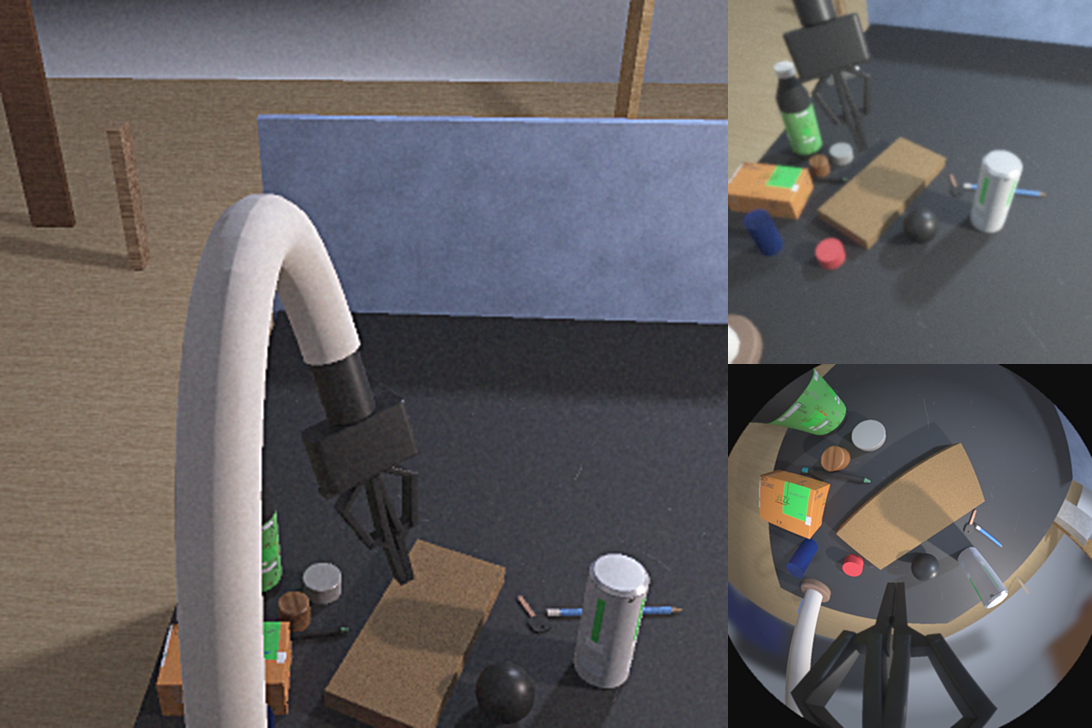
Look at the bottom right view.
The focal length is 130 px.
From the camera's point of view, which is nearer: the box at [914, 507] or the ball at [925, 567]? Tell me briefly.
That's the box.
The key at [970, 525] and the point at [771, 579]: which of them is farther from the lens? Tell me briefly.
That's the point at [771, 579].
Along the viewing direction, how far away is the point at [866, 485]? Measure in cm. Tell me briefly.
Roughly 15.9 centimetres from the viewpoint.
